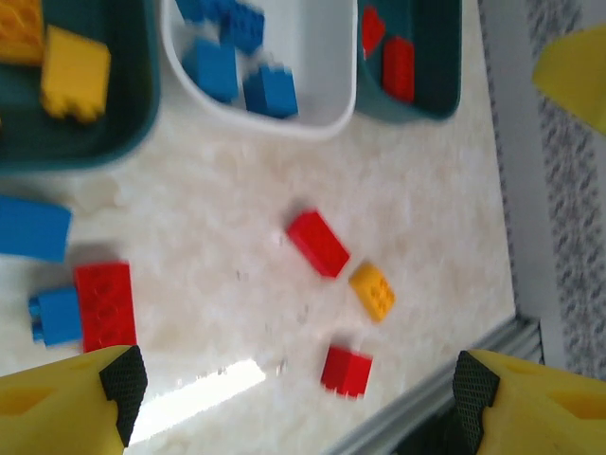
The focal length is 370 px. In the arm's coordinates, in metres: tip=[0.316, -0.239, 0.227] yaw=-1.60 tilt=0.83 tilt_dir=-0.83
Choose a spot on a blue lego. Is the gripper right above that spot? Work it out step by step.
Blue lego: at (34, 227)
Spot straight below the gripper: (120, 300)
Offset right in the image ≈ -0.049 m
Offset up in the image ≈ 0.045 m
Image right, in the arm's axes = (cos(yaw), sin(yaw)) = (cos(-1.60), sin(-1.60)) = (-0.029, -1.000)
Image up, in the arm's axes = (-sin(yaw), cos(yaw)) = (1.000, -0.029)
Move = offset right × image right + offset up × image up = -0.049 × (-0.029, -1.000) + 0.045 × (1.000, -0.029) = (0.046, 0.048) m
Goal = tip + move = (0.316, -0.239) + (0.046, 0.048) = (0.362, -0.191) m
Length of the move = √(0.046² + 0.048²) = 0.066 m
Lined up (within 0.02 m)? 0.066 ≥ 0.02, so no
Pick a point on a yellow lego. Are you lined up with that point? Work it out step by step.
Yellow lego: at (77, 61)
Spot straight below the gripper: (120, 300)
Offset right in the image ≈ -0.034 m
Offset up in the image ≈ 0.145 m
Image right, in the arm's axes = (cos(yaw), sin(yaw)) = (cos(-1.60), sin(-1.60)) = (-0.029, -1.000)
Image up, in the arm's axes = (-sin(yaw), cos(yaw)) = (1.000, -0.029)
Move = offset right × image right + offset up × image up = -0.034 × (-0.029, -1.000) + 0.145 × (1.000, -0.029) = (0.146, 0.030) m
Goal = tip + move = (0.316, -0.239) + (0.146, 0.030) = (0.462, -0.209) m
Length of the move = √(0.146² + 0.030²) = 0.149 m
Lined up (within 0.02 m)? 0.149 ≥ 0.02, so no
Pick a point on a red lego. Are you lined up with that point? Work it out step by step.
Red lego: at (310, 232)
Spot straight below the gripper: (120, 300)
Offset right in the image ≈ 0.158 m
Offset up in the image ≈ 0.053 m
Image right, in the arm's axes = (cos(yaw), sin(yaw)) = (cos(-1.60), sin(-1.60)) = (-0.029, -1.000)
Image up, in the arm's axes = (-sin(yaw), cos(yaw)) = (1.000, -0.029)
Move = offset right × image right + offset up × image up = 0.158 × (-0.029, -1.000) + 0.053 × (1.000, -0.029) = (0.048, -0.160) m
Goal = tip + move = (0.316, -0.239) + (0.048, -0.160) = (0.364, -0.399) m
Length of the move = √(0.048² + (-0.160)²) = 0.167 m
Lined up (within 0.02 m)? 0.167 ≥ 0.02, so no
